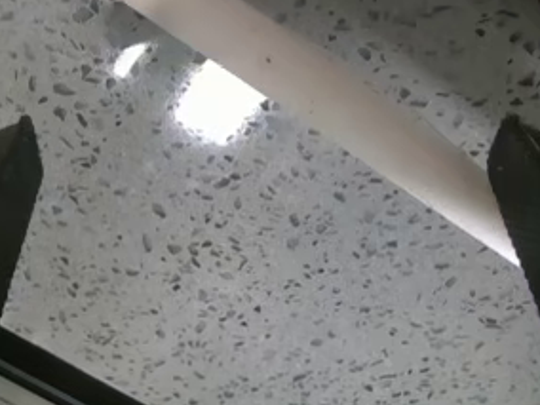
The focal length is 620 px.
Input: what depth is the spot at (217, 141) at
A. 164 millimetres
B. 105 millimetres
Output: A. 164 millimetres
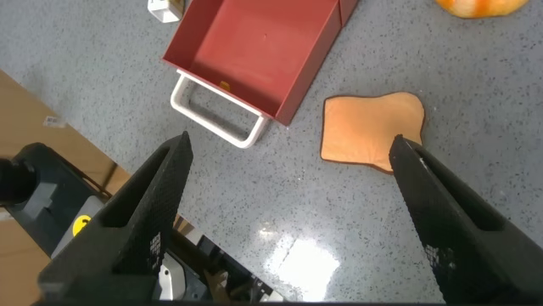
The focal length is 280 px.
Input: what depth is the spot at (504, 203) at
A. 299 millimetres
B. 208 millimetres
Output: A. 299 millimetres
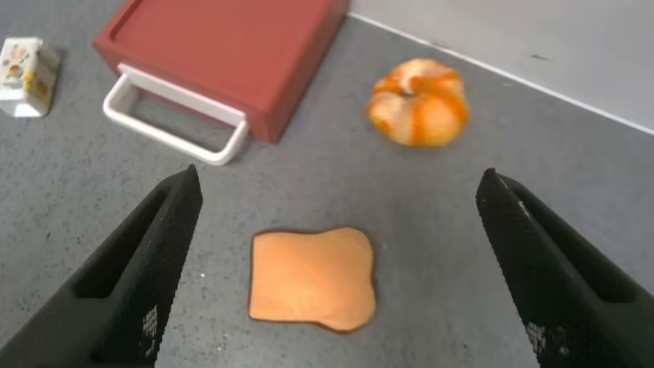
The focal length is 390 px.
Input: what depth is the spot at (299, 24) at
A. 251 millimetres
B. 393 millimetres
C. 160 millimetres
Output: B. 393 millimetres
